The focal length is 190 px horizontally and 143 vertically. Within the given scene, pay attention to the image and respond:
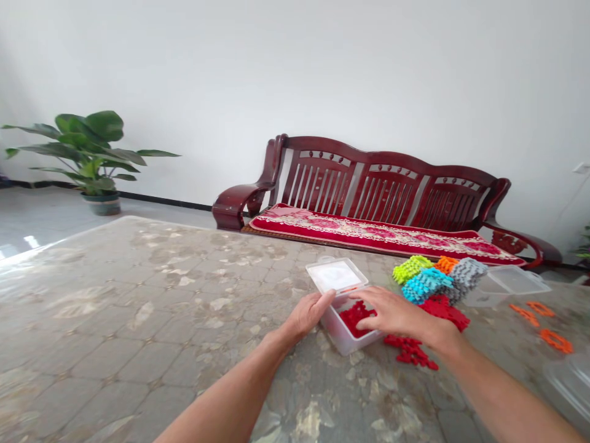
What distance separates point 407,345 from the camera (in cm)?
34.5

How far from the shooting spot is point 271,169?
136.4 centimetres

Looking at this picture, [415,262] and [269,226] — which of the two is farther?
[269,226]

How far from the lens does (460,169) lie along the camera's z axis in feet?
3.737

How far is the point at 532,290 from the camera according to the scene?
40.3cm

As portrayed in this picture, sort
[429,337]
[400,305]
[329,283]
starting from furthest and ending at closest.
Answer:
[329,283], [400,305], [429,337]

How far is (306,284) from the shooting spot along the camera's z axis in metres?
0.504

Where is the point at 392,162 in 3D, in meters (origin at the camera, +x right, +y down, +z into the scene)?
(0.674, -0.550, 1.223)

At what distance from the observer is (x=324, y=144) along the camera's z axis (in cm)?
126.2

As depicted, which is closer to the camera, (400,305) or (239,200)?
(400,305)

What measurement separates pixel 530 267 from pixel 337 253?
1.197 metres

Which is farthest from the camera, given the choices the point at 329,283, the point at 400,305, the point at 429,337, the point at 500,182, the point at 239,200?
the point at 500,182

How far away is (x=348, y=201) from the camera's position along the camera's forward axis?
1376 mm

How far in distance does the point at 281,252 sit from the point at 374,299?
1.185 feet

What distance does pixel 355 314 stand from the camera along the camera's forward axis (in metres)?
0.370

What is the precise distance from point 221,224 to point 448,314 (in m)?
0.977

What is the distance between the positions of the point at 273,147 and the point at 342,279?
120.0cm

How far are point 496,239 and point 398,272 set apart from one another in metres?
1.293

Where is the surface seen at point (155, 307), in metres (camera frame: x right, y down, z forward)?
(-0.255, 0.216, 0.438)

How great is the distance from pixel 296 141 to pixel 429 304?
1333 millimetres

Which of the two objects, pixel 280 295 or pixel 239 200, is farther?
pixel 239 200

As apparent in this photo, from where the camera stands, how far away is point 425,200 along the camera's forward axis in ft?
4.157

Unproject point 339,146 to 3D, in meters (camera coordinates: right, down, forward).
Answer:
(0.296, -0.663, 1.243)
